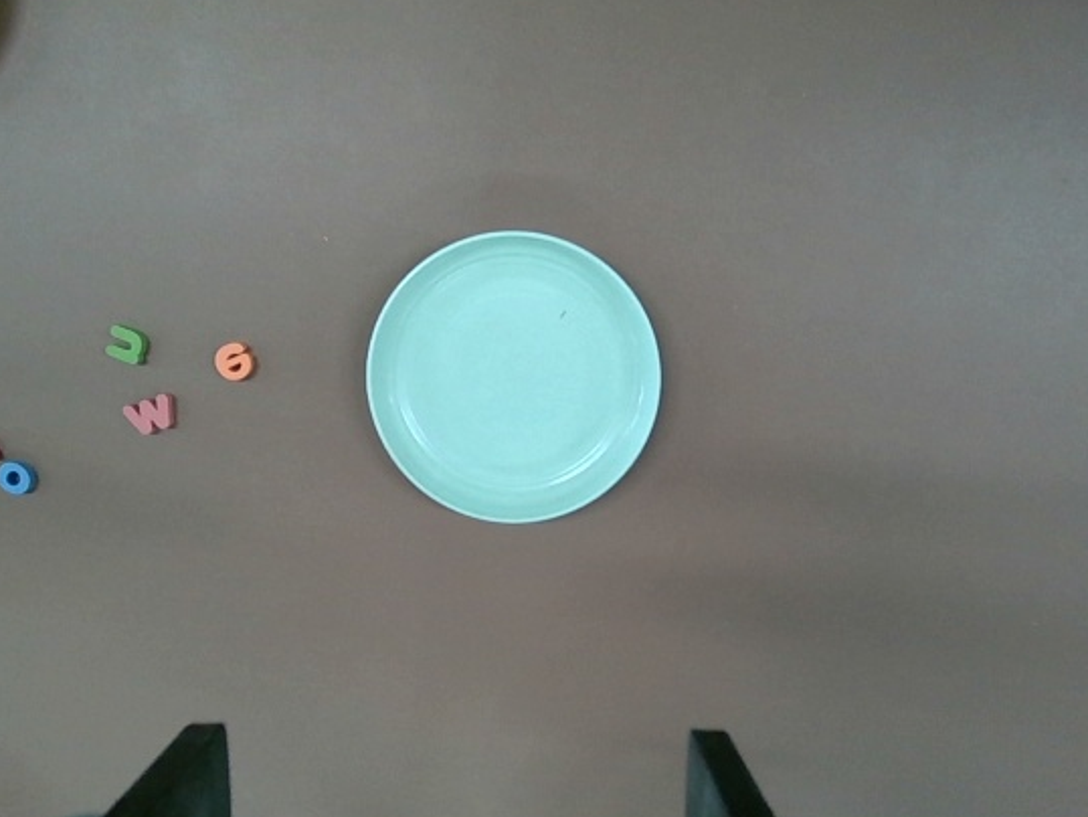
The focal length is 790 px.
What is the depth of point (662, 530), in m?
0.576
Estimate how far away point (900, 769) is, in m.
0.616
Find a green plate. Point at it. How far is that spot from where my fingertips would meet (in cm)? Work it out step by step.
Where the fingertips would meet: pixel (465, 747), depth ~ 16.4 cm
Green plate: pixel (512, 375), depth ~ 54.9 cm
Forward = object depth - fingertip depth = 54.9 - 16.4 = 38.5 cm
Right of the fingertips ~ 0.8 cm
Down from the fingertips ~ -12.1 cm
Total distance = sqrt(forward**2 + right**2 + down**2) = sqrt(38.5**2 + 0.8**2 + (-12.1)**2) = 40.4 cm
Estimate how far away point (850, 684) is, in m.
0.600
